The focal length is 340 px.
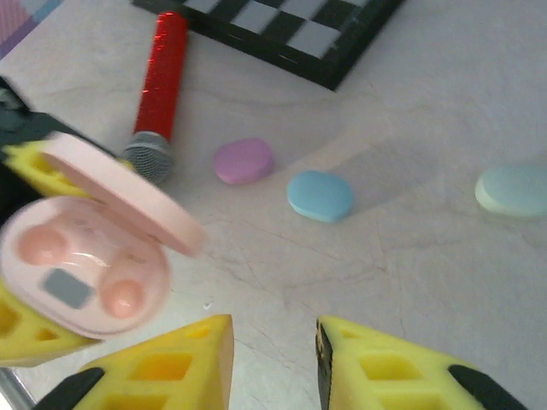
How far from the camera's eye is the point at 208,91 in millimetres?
404

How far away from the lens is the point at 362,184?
32.1cm

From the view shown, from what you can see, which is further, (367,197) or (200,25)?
(200,25)

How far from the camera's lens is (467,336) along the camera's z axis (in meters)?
0.258

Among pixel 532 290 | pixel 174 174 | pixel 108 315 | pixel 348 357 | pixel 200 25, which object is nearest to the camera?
pixel 348 357

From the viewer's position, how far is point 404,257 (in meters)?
0.289

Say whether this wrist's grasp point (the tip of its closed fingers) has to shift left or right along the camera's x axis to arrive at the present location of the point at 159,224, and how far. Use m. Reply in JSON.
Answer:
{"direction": "left", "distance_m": 0.033}

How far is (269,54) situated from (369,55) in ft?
0.372

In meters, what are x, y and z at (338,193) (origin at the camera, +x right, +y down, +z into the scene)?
(0.061, -0.011, 0.296)

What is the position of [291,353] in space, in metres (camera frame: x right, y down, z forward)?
(0.018, 0.122, 0.278)

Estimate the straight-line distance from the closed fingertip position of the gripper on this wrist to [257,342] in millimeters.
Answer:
210

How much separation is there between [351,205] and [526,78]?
0.218 m

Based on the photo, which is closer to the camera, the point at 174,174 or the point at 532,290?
the point at 532,290

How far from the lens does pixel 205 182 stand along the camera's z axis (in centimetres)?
35.7

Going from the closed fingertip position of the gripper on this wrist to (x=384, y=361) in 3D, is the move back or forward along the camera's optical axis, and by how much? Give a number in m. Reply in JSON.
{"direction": "back", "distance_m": 0.023}

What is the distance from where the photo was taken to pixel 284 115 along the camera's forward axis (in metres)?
0.369

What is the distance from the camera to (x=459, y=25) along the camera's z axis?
1.212ft

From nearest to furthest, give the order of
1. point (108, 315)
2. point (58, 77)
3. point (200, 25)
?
point (108, 315) → point (200, 25) → point (58, 77)

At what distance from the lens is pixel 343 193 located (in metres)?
0.295

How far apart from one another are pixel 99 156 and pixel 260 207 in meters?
0.242

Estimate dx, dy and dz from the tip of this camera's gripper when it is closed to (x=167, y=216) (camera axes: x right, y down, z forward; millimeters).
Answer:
(-31, -32, 4)

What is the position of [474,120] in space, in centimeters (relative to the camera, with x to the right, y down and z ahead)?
(19.9, -8.3, 32.3)

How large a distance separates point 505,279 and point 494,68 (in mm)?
217

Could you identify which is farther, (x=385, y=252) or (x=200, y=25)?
(x=200, y=25)

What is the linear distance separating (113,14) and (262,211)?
41.0cm

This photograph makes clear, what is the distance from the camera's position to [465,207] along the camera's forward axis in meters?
0.294

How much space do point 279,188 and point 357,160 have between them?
8.2cm
